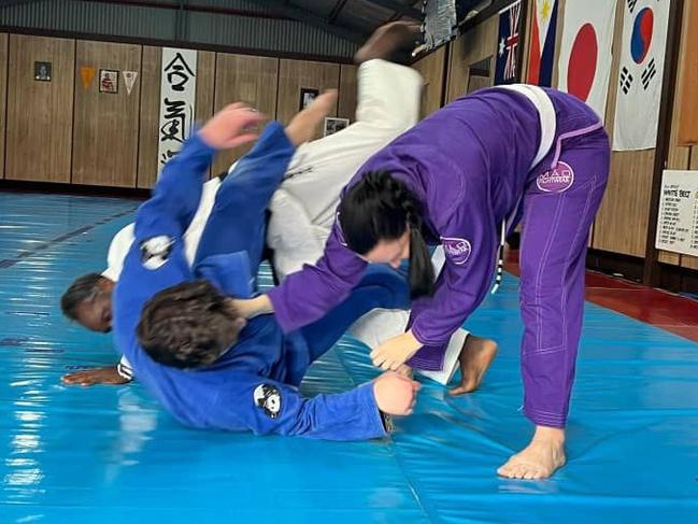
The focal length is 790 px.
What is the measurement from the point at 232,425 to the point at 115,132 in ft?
43.1

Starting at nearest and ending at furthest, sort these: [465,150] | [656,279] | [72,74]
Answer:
[465,150] < [656,279] < [72,74]

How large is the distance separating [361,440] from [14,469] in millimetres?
737

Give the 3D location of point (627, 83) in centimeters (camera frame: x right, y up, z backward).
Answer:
(212, 136, -603)

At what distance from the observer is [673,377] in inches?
104

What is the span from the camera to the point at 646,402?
2.28 metres

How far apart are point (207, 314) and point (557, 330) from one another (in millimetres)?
758

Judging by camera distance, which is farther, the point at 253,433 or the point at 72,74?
the point at 72,74

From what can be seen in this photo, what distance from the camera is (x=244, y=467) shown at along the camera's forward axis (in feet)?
5.34

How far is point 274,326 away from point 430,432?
0.46 meters

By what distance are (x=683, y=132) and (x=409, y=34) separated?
2.88 metres

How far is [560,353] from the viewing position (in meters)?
1.72

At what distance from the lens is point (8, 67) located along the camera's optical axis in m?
13.8

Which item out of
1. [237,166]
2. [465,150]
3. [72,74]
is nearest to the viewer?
[465,150]

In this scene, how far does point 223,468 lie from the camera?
1618 millimetres

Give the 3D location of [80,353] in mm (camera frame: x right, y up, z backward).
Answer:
(-869, -295, -2563)

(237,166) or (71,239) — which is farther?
(71,239)

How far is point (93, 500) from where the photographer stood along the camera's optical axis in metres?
1.43

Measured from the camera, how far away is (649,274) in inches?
220

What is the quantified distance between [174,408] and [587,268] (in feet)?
18.3

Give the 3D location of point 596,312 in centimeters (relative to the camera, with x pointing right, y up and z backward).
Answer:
(125, -26, -402)

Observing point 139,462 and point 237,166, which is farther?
point 237,166

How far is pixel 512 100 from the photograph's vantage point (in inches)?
68.7
